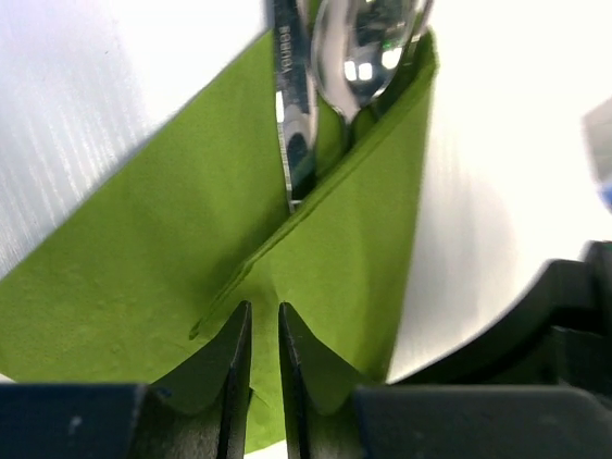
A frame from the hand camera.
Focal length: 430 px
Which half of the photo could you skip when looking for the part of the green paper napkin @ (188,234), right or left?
Right

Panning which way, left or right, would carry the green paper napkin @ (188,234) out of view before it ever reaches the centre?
Right

